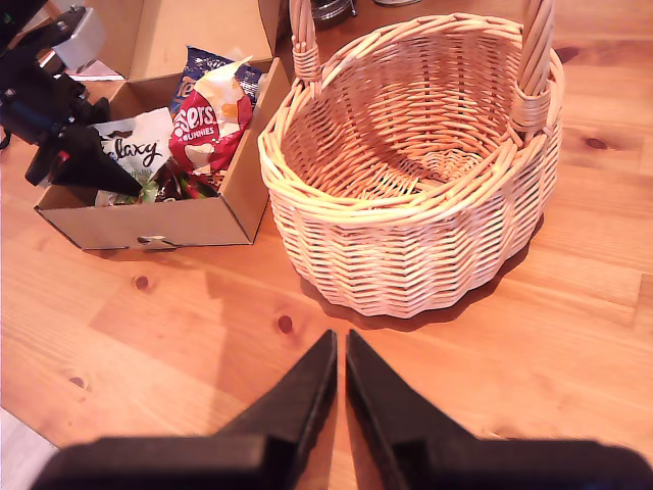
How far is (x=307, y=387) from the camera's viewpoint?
0.10m

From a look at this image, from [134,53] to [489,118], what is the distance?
0.42m

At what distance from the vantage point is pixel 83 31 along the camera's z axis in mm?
348

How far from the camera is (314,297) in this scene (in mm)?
370

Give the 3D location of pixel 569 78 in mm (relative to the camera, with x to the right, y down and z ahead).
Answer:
(230, -165, 452)

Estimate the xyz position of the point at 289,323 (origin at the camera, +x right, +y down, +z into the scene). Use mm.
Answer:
(-35, 59, 361)

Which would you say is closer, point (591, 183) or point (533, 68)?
point (533, 68)

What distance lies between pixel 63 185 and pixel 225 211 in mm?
159

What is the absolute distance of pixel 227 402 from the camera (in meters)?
0.33

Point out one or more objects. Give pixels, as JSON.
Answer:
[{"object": "dark blue bag", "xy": [204, 64]}]

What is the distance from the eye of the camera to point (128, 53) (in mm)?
547

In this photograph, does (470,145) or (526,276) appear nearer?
(526,276)

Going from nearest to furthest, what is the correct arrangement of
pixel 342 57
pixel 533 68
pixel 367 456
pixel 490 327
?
1. pixel 367 456
2. pixel 533 68
3. pixel 490 327
4. pixel 342 57

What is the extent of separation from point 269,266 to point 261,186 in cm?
8.4

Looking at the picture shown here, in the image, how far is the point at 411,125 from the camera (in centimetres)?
40.8

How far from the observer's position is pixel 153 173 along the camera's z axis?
0.42 meters

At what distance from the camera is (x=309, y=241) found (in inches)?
10.96

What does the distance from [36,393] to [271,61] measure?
379 mm
